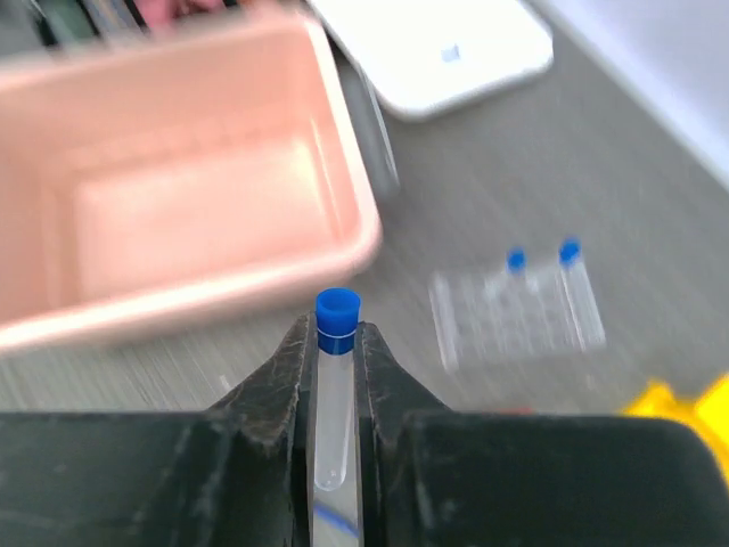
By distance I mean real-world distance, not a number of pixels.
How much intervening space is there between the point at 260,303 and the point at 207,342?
0.189 feet

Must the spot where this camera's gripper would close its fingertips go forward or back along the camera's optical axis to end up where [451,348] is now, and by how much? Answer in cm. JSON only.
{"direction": "forward", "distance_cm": 28.7}

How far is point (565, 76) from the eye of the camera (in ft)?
1.710

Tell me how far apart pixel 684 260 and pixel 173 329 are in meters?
0.474

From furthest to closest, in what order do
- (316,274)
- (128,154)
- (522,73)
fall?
1. (522,73)
2. (128,154)
3. (316,274)

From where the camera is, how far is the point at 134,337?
43.4cm

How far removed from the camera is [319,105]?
1.262 ft

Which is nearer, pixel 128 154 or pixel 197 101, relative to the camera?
pixel 197 101

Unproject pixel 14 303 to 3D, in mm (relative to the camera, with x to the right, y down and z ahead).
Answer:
(-261, 22, 356)

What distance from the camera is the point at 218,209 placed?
18.43 inches

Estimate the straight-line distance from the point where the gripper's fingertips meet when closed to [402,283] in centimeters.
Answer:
30.7

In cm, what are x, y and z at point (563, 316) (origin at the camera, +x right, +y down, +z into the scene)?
(17.6, 3.8, 44.2)

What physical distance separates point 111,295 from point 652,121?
1.825 feet

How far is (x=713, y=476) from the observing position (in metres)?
0.032

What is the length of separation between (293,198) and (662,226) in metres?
0.352

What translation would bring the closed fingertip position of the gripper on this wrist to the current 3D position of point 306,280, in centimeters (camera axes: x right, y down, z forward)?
(-2.9, -1.3, 16.9)

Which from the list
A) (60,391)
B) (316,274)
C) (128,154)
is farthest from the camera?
(128,154)

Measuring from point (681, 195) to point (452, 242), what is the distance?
9.03 inches

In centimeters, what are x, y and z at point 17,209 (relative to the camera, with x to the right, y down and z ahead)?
(-28.8, -5.4, 39.6)

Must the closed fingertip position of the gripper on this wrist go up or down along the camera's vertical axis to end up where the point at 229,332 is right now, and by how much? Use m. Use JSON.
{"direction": "down", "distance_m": 0.035}

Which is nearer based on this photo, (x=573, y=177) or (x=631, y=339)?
(x=631, y=339)

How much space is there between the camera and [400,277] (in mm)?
455

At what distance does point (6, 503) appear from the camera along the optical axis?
0.029m

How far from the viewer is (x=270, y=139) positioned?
490mm

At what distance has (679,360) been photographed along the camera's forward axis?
0.437 metres

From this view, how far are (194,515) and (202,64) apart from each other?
42.5cm

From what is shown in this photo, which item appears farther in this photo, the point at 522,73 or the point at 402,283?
the point at 522,73
